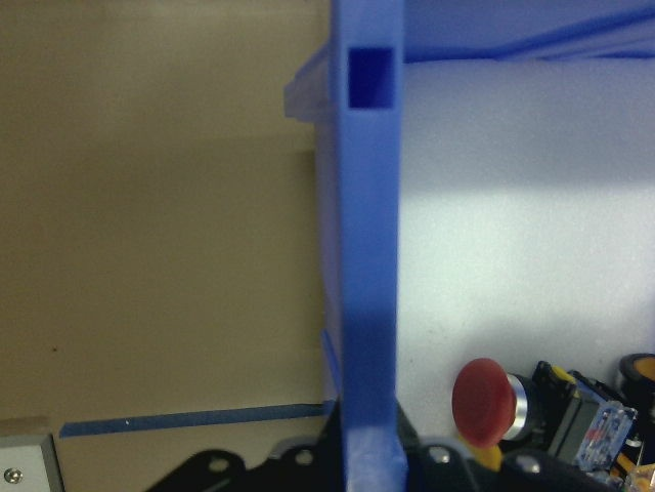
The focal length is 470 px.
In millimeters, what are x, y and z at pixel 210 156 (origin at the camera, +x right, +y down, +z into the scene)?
(-69, -50, 269)

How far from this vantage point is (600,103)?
0.676 feet

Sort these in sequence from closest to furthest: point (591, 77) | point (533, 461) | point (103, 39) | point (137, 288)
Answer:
point (533, 461) < point (591, 77) < point (103, 39) < point (137, 288)

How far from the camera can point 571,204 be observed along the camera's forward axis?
21.3 centimetres

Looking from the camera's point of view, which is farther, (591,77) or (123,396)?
(123,396)

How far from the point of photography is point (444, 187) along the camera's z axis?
20.5 centimetres

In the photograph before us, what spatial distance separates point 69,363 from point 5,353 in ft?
0.121

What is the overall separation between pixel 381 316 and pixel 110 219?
230 millimetres

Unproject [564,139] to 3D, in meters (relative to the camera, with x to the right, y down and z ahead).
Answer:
(0.102, -0.046, 0.207)

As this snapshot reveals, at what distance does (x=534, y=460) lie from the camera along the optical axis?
11.2 cm

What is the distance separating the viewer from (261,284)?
28.8cm

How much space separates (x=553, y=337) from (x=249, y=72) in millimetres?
208

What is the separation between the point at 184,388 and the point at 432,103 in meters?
0.226

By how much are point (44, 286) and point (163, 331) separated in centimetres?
7.2

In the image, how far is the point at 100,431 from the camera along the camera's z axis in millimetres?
298

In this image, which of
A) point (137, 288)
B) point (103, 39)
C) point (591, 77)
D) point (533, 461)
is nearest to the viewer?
point (533, 461)

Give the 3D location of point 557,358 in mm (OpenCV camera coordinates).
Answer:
(109, 54, 228)

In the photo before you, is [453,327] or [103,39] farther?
[103,39]

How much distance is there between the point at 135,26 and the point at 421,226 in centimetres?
18.5

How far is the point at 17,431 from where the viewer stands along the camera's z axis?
0.293 metres

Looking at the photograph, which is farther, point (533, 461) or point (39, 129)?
point (39, 129)

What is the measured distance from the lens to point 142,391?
29.5cm

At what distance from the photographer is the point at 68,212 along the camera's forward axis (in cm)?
26.8
